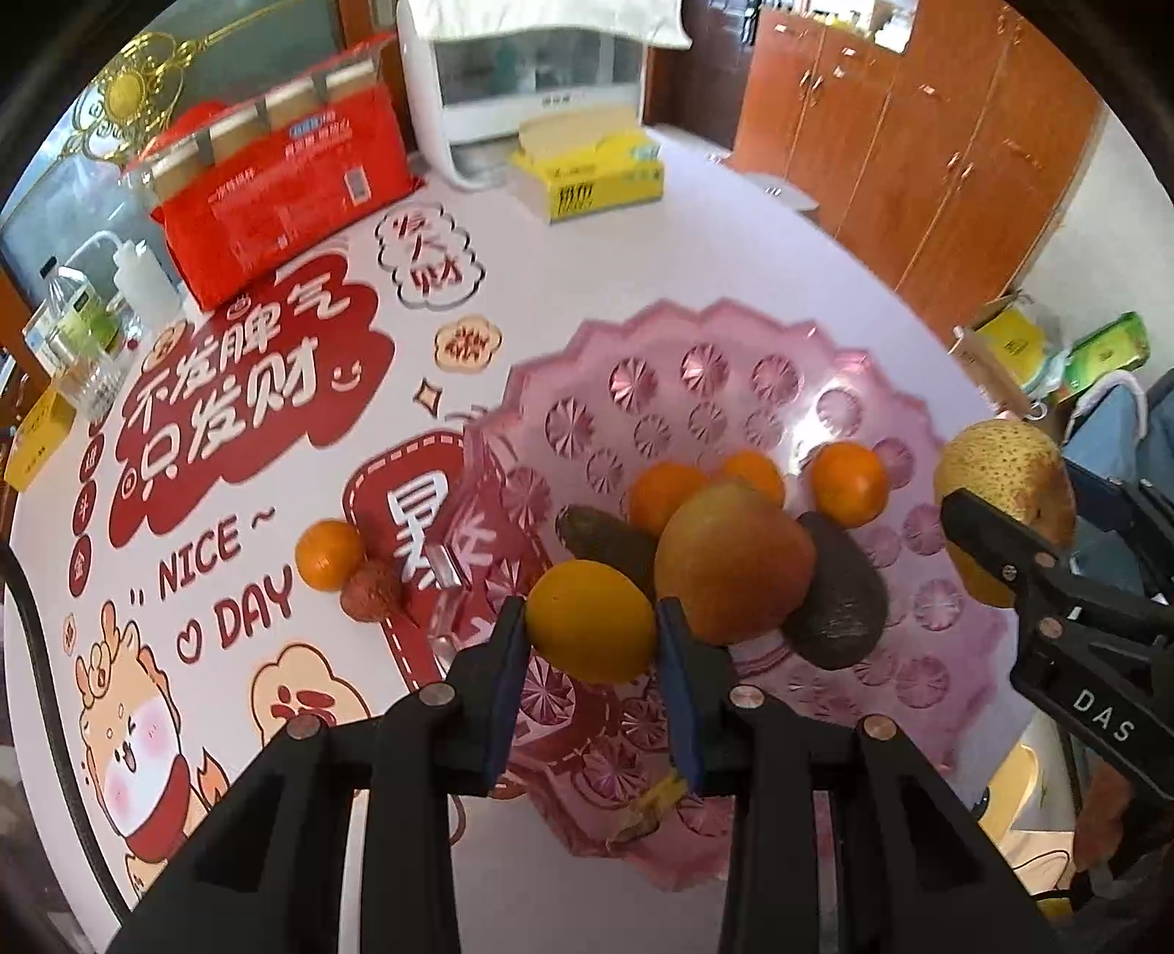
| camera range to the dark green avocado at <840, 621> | 16 centimeters. |
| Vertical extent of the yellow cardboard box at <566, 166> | 8 centimeters. |
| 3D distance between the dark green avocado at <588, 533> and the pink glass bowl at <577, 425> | 6 centimeters. |
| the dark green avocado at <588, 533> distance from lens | 19 centimeters. |
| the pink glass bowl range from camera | 22 centimeters. |
